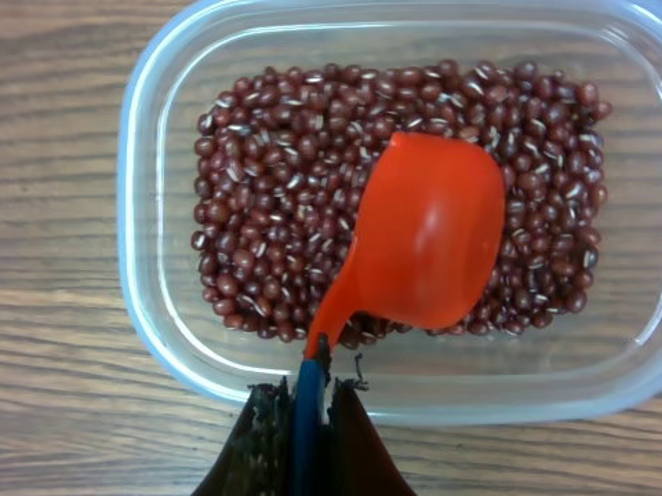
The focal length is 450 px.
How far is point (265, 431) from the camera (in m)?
0.069
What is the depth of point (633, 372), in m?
0.183
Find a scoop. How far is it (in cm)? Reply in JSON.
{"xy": [415, 270], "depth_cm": 12.8}
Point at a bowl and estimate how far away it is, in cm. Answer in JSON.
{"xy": [585, 367], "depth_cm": 18.5}
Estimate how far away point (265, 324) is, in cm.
15.6
